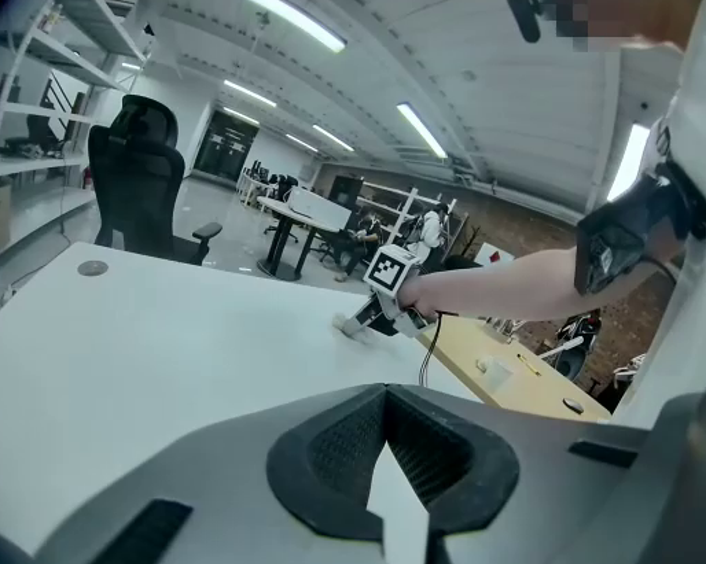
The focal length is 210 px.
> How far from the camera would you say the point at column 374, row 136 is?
415.8 centimeters
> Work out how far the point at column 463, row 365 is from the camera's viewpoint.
49.8 centimeters
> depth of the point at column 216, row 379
21.5 centimeters
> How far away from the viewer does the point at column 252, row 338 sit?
30.5 centimeters
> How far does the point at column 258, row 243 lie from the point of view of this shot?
307.4 centimeters
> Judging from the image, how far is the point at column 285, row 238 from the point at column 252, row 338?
204.9 centimeters
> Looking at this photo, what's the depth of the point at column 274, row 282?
50.7 centimeters
